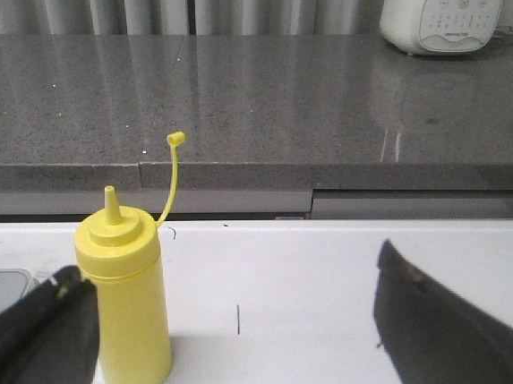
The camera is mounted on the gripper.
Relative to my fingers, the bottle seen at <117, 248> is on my left.
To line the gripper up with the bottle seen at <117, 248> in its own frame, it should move 8.0 centimetres left and 8.9 centimetres down.
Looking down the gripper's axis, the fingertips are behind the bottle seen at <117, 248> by 17.6 centimetres.
